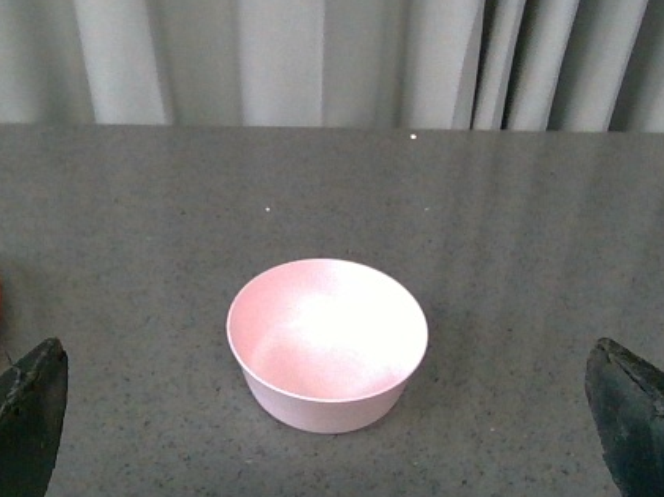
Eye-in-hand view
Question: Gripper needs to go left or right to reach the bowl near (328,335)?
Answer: Right

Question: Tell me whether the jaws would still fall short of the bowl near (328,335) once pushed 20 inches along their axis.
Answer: Nope

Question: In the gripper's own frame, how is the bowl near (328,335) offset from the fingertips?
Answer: Right 1.1 inches, down 8.7 inches, forward 10.3 inches

